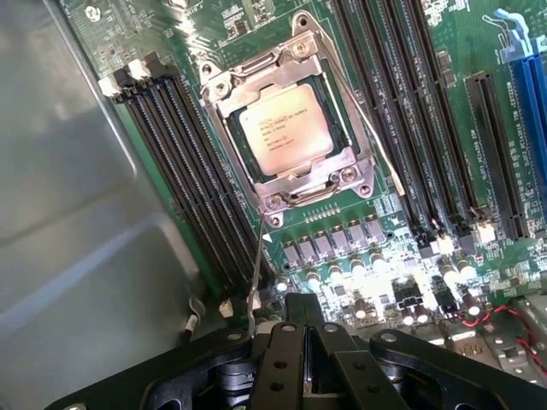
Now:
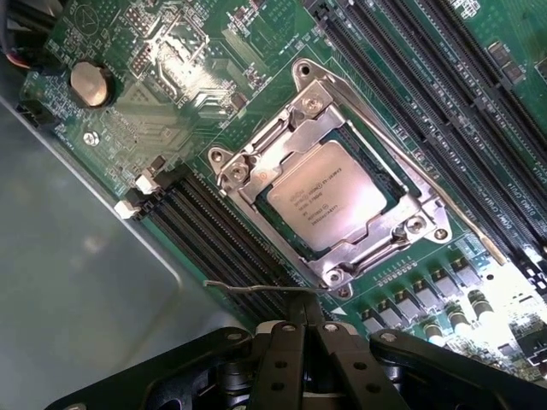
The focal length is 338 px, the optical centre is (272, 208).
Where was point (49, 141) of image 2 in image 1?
[50, 2]
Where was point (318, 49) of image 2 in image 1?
[318, 8]
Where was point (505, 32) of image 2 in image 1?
[452, 45]
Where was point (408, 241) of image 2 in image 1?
[339, 187]
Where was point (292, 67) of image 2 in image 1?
[294, 14]
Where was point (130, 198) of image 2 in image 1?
[118, 77]
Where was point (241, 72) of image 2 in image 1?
[251, 3]
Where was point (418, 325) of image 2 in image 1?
[326, 264]
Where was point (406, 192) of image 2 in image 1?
[349, 145]
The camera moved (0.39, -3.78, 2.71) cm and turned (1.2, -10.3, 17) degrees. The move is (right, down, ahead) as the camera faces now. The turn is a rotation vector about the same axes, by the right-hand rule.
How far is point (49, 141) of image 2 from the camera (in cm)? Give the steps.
Match in image 1: (50, 2)
Lens distortion: small
Corrected for the turn = (50, 2) rotated by (-1.2, 10.3, -17) degrees = (88, 89)
Disparity in y = 89 - 141 = -52 px
Pixels from centre = 89 - 208 = -119 px
Depth = (focal length · move down - pixels from centre · move ahead) / disparity = (338 · (-3.78) - (-119) · 2.71) / (-52) = (-1277.64 - (-322.49)) / (-52) = -955.15 / (-52) = 18.4 cm
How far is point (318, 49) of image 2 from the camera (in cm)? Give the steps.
Match in image 1: (318, 8)
Lens distortion: small
Corrected for the turn = (318, 8) rotated by (-1.2, 10.3, -17) degrees = (319, -1)
Disparity in y = -1 - 49 = -50 px
Pixels from centre = -1 - 208 = -209 px
Depth = (focal length · move down - pixels from centre · move ahead) / disparity = (338 · (-3.78) - (-209) · 2.71) / (-50) = (-1277.64 - (-566.39)) / (-50) = -711.25 / (-50) = 14.2 cm
